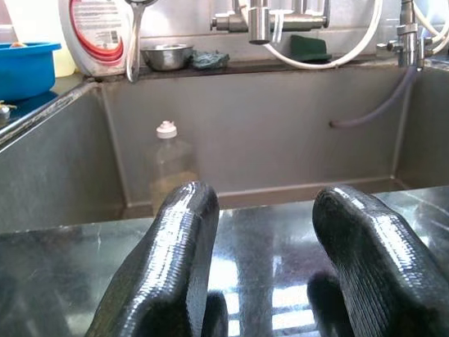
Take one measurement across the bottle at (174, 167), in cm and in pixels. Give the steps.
Real span ~ 6.9 cm
Opposite edges: (152, 166), (196, 169)
Span in the image = sqrt((196 - 152)**2 + (169 - 166)**2) = 44 px
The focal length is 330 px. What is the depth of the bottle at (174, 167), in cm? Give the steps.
Depth = focal length * real span / span in the image = 330 * 6.9 / 44 = 51.8 cm
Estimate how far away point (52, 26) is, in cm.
46.7
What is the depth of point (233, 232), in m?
0.13
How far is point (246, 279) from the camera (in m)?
0.11
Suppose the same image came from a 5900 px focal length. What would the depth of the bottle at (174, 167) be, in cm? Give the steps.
Depth = focal length * real span / span in the image = 5900 * 6.9 / 44 = 925.2 cm
